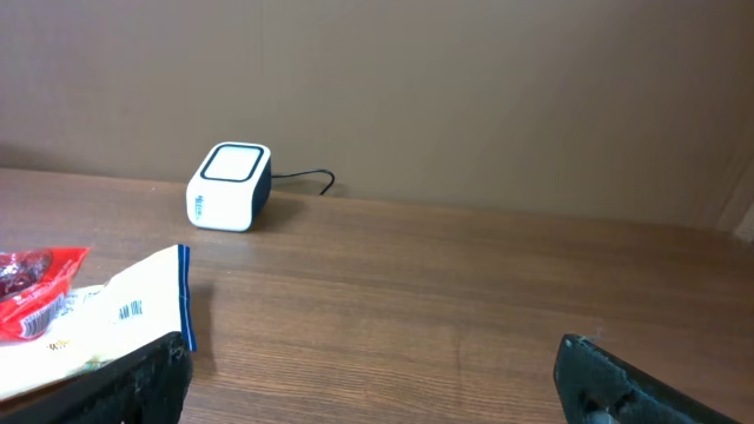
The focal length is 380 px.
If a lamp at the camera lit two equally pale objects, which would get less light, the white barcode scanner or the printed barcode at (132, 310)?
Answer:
the white barcode scanner
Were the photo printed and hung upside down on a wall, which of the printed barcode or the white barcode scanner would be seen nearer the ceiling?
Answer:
the printed barcode
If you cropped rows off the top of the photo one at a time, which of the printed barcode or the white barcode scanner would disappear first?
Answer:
the white barcode scanner
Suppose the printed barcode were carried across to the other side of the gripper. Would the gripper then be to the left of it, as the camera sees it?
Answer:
yes
